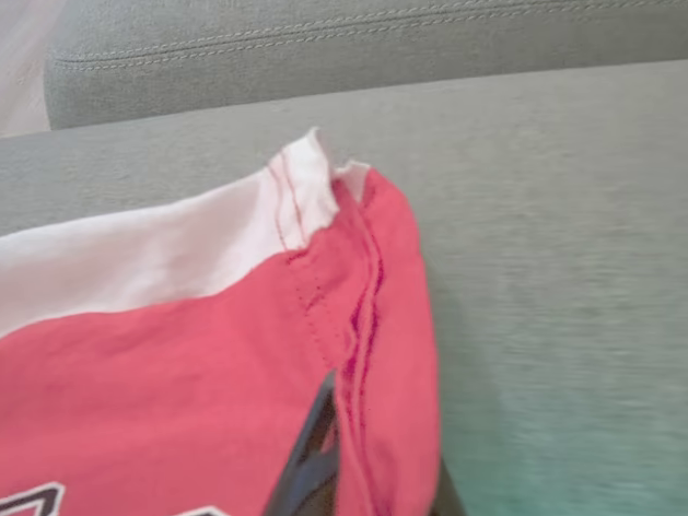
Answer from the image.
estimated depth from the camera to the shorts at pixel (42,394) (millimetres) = 120
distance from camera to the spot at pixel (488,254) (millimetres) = 147
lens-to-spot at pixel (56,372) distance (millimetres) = 123
